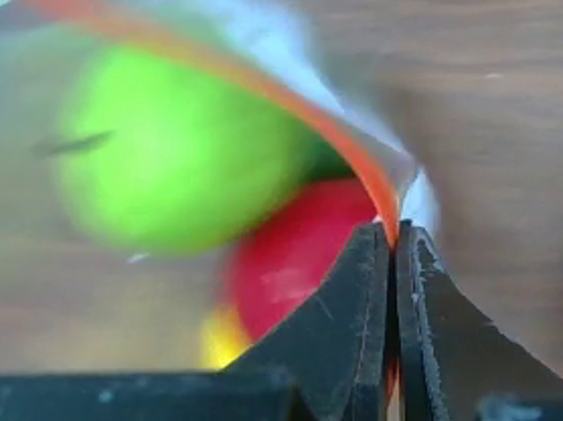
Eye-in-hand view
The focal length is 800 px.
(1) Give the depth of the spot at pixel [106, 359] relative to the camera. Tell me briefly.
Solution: Approximately 44.3 centimeters.
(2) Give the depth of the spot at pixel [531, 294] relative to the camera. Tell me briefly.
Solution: Approximately 37.2 centimeters.
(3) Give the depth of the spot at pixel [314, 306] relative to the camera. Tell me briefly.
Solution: Approximately 10.3 centimeters.
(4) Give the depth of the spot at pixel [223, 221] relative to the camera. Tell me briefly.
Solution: Approximately 28.7 centimeters.
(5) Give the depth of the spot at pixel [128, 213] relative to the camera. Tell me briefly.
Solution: Approximately 27.7 centimeters.
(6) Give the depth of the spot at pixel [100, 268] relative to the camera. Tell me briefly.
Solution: Approximately 44.3 centimeters.
